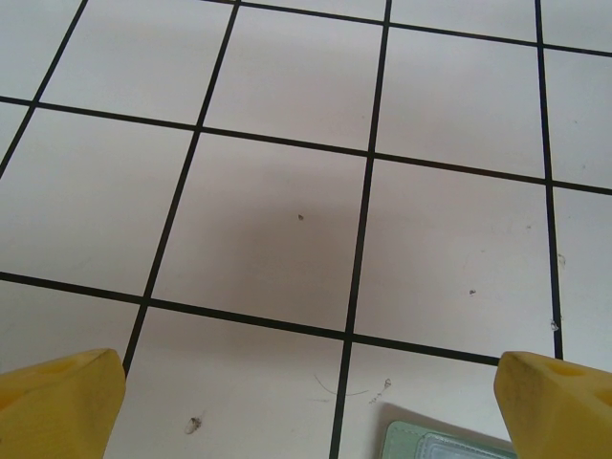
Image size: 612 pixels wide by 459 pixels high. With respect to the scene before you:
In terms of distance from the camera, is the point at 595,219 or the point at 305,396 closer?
the point at 305,396

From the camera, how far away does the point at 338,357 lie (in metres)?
0.176

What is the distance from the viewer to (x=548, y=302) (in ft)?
0.610

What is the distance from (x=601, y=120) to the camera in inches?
8.78

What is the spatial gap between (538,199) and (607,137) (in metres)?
0.064

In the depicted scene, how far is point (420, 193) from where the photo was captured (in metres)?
0.205

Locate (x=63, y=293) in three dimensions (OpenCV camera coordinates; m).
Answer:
(-0.118, 0.030, 0.184)

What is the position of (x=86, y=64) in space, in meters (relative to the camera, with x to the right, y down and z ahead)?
(-0.135, -0.103, 0.231)

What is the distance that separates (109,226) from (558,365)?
197mm

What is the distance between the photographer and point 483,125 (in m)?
0.220

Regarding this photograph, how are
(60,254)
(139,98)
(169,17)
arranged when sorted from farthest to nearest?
(169,17), (139,98), (60,254)

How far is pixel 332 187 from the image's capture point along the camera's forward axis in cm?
20.5

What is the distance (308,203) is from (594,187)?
0.159 metres

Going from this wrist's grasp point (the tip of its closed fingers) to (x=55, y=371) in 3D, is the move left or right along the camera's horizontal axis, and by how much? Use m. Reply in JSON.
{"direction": "left", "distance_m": 0.052}

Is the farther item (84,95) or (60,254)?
(84,95)

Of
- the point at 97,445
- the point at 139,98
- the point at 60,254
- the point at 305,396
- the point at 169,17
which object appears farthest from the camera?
the point at 169,17

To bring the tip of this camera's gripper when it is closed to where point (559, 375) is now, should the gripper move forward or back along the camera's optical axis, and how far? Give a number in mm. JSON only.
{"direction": "back", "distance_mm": 18}

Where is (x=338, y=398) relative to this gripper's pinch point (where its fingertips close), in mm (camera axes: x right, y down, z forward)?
(14, 41, 76)

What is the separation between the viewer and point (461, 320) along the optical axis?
182mm

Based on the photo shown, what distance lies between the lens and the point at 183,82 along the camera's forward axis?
228 mm

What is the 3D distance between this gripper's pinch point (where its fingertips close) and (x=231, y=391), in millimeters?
92

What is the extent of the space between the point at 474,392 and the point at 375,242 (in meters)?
0.083

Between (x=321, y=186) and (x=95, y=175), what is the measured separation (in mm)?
124

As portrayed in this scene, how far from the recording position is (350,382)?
17.2 cm

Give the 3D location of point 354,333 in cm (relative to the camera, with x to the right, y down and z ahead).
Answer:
(2.4, 4.8, 18.0)

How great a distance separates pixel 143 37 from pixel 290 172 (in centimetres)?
13.5

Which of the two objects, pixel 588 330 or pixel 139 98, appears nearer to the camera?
pixel 588 330
